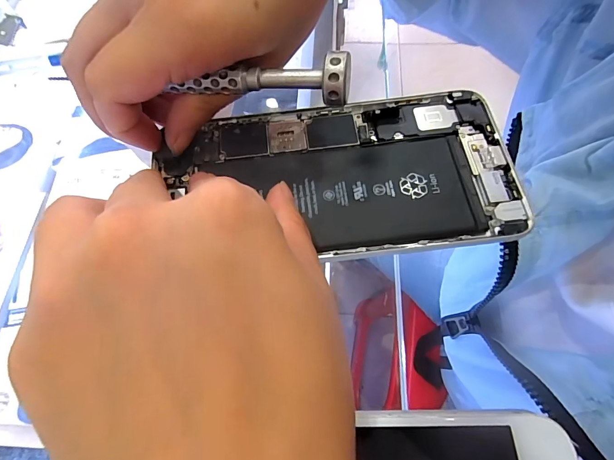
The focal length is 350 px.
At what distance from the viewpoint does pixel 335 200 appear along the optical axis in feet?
0.49

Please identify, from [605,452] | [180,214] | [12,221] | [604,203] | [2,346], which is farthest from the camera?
[12,221]

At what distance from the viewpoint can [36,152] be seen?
17.60 inches

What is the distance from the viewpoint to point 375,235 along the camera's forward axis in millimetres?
142

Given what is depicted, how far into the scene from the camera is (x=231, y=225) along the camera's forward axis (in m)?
0.08

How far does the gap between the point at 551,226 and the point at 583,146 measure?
0.04m

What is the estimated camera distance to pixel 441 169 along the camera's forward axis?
15.5 cm

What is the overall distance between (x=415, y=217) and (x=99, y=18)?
0.447ft

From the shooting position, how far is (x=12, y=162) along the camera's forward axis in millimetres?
443

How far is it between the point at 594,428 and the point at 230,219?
0.16m

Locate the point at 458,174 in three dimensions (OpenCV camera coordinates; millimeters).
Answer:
(66, -24, 154)

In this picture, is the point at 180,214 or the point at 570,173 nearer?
the point at 180,214

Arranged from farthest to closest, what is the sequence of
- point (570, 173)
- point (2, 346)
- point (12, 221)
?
point (12, 221)
point (2, 346)
point (570, 173)

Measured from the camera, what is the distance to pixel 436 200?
0.487 ft

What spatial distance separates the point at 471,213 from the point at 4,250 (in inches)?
19.05

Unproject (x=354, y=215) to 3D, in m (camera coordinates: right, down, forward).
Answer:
(0.020, -0.006, 0.146)

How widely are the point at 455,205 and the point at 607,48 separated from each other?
0.15m

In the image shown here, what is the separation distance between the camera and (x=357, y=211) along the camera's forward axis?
0.483 feet

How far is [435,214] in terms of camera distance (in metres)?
0.15

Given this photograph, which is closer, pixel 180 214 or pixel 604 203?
pixel 180 214

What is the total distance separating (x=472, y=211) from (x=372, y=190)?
0.04 metres

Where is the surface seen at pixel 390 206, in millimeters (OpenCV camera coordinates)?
(35, -10, 148)
